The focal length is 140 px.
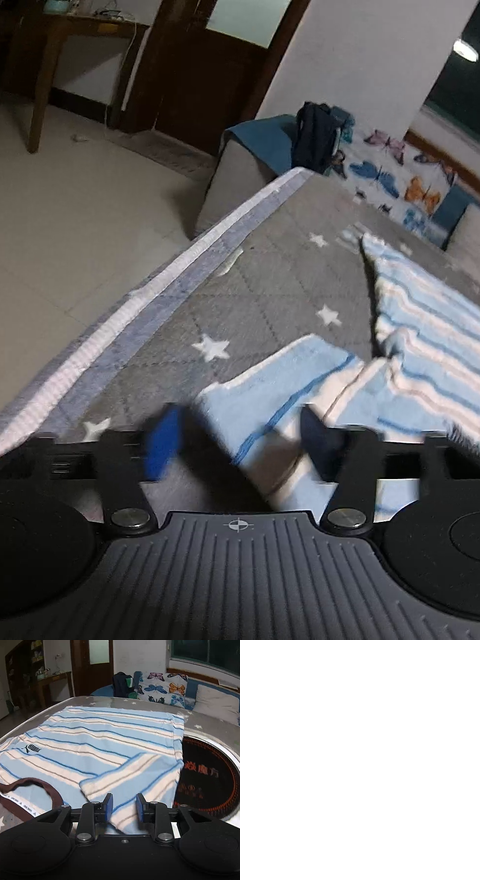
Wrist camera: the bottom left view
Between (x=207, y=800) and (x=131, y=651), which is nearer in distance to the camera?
(x=207, y=800)

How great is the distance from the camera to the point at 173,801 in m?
0.172

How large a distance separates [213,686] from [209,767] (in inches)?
68.82

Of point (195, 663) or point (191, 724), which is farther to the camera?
point (195, 663)

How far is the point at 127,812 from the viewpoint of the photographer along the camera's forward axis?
0.160m

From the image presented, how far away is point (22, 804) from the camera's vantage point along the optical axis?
166mm

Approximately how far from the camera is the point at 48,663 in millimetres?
2165

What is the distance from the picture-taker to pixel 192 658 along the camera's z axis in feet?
5.553

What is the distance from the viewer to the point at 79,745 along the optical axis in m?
0.276

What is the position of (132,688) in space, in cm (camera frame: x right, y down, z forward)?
(12.8, -78.4, 137.8)

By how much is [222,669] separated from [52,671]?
10.605 feet

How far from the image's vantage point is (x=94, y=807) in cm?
9.9

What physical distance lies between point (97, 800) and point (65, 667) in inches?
114.90

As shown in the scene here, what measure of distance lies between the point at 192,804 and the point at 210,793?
0.044m

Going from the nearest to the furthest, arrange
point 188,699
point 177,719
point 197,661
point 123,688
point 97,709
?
1. point 177,719
2. point 97,709
3. point 123,688
4. point 188,699
5. point 197,661

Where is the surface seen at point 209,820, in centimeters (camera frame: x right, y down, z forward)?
(5.4, 3.7, 6.5)

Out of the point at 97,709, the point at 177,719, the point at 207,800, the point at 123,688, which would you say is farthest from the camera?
the point at 123,688

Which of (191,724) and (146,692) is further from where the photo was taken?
(146,692)

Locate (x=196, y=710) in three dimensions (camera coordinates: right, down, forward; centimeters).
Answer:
(88.3, -58.2, 136.5)

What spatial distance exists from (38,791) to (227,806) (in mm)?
303

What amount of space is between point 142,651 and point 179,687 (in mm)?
799

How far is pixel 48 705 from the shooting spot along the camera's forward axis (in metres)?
2.850

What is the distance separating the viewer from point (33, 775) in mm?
212
